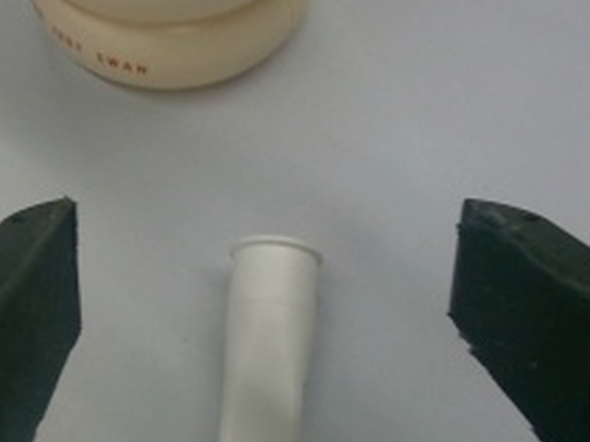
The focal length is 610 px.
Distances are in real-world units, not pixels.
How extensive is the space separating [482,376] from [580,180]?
0.254ft

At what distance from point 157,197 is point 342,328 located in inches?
2.77

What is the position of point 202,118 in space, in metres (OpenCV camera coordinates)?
(-0.032, -0.035, 0.208)

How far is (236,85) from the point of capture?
21.5cm

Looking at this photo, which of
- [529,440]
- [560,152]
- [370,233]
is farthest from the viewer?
[560,152]

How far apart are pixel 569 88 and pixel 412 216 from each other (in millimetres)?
82

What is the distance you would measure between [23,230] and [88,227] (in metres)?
0.105

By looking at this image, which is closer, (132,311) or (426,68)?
(132,311)

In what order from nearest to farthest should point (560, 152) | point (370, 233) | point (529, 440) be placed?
point (529, 440) → point (370, 233) → point (560, 152)

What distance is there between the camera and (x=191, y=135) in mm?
204

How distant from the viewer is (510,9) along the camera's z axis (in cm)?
24.5

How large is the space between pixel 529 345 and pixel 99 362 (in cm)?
12.0

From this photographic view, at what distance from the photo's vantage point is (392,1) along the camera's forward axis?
241 mm

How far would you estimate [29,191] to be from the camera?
18.8 cm

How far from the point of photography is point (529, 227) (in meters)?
0.094

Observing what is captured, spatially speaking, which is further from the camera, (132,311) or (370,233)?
(370,233)

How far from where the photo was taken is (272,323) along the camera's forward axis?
0.154 metres

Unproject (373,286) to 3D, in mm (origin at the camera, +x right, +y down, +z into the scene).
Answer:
(23, 20, 188)

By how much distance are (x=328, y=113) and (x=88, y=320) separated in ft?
0.350

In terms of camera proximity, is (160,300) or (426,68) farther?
(426,68)

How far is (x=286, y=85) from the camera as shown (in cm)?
21.8

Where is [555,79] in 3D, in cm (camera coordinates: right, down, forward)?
(9.2, -5.1, 23.1)

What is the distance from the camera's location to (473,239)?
0.099m
